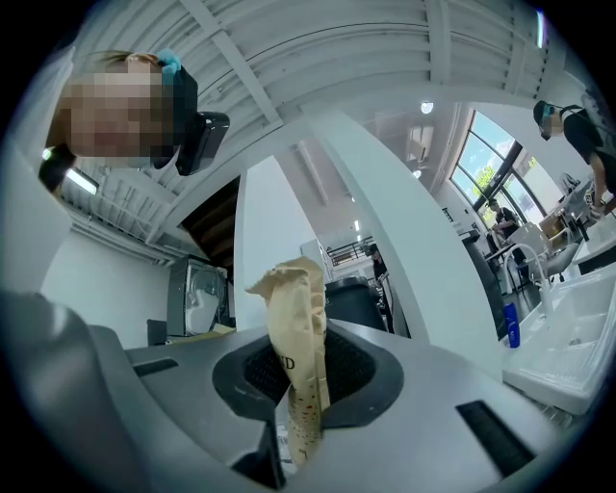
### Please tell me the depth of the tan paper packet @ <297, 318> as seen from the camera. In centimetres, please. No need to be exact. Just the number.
8

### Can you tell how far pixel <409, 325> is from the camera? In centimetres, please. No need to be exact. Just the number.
45

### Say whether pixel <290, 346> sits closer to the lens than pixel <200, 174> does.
yes

